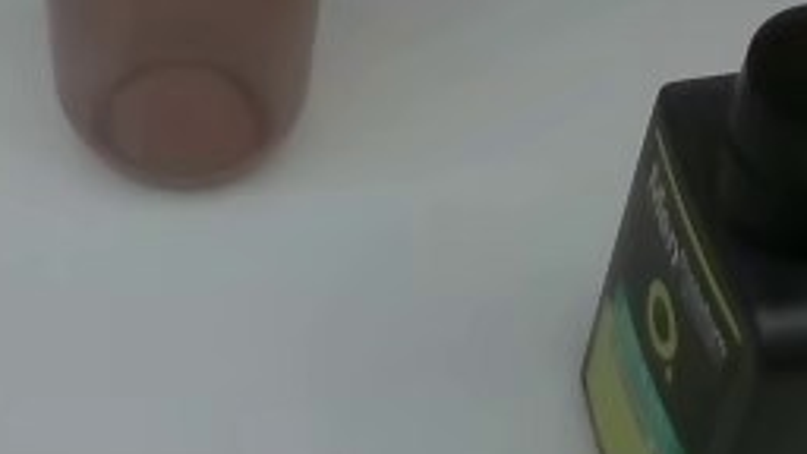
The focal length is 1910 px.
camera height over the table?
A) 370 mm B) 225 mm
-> A
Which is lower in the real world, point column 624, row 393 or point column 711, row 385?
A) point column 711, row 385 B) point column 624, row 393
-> B
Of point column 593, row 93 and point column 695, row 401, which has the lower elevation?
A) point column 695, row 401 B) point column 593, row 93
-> B
